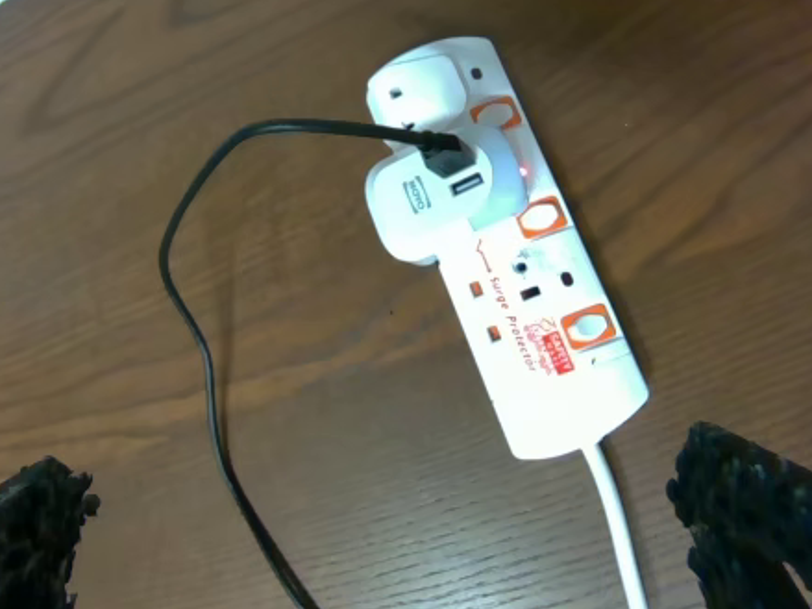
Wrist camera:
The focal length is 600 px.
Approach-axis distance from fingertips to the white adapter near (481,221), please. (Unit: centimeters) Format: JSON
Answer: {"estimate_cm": 17.3}
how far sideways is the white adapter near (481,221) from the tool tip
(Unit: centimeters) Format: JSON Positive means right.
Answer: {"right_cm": 5.3}
